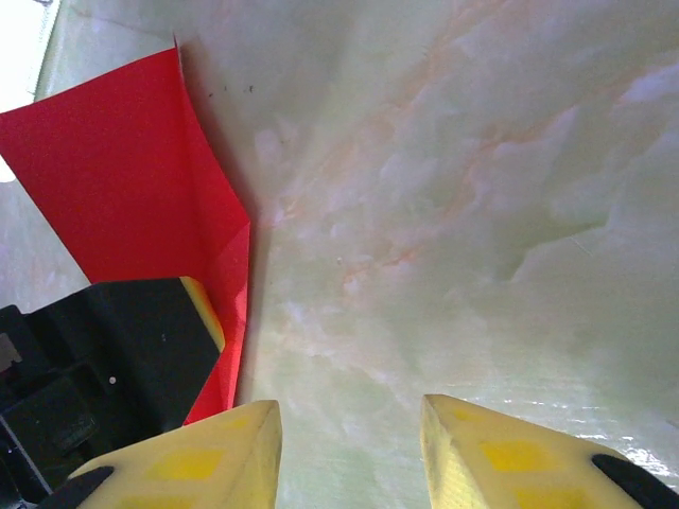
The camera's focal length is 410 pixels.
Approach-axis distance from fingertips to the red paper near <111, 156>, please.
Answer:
4.5 inches
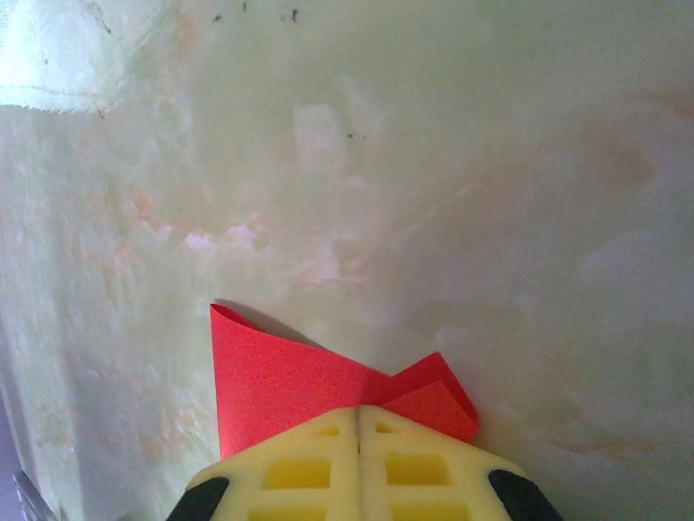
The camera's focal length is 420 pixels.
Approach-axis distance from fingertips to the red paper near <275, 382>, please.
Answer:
0.7 inches
